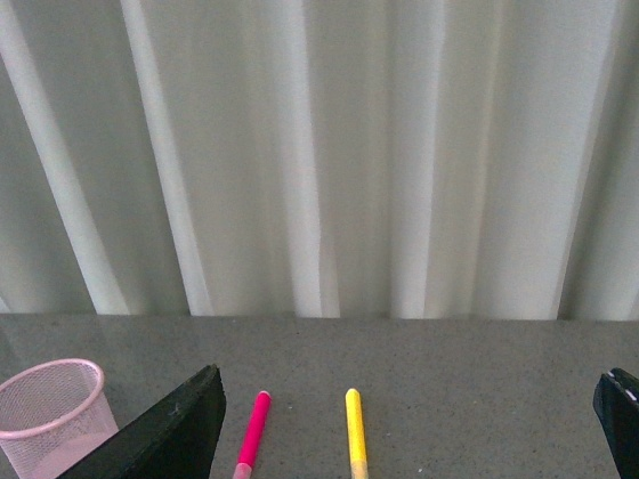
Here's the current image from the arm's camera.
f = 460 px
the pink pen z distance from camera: 42.4 centimetres
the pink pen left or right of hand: left
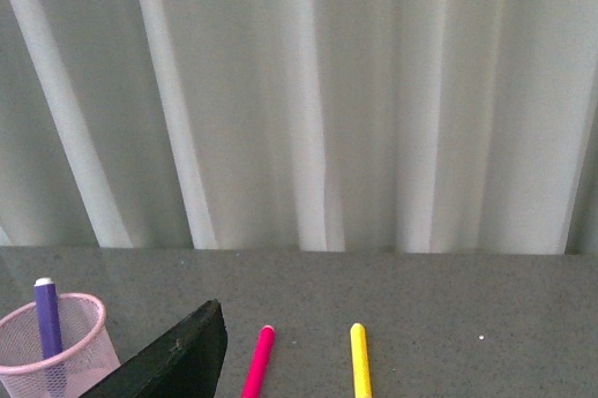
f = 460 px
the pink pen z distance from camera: 42.9 centimetres
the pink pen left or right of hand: left
